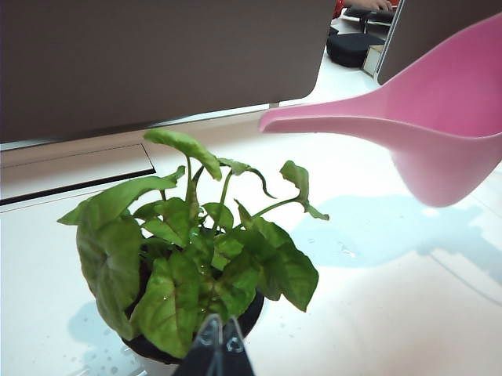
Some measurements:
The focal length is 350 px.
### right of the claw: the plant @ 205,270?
nope

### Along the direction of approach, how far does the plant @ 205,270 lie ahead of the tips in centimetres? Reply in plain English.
11.3 centimeters ahead.

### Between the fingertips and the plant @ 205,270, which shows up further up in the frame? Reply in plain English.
In the frame, the plant @ 205,270 appears further up.

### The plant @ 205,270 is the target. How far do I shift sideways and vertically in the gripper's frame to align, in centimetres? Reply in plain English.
Move the gripper 2.6 centimeters to the left and 8.1 centimeters down.

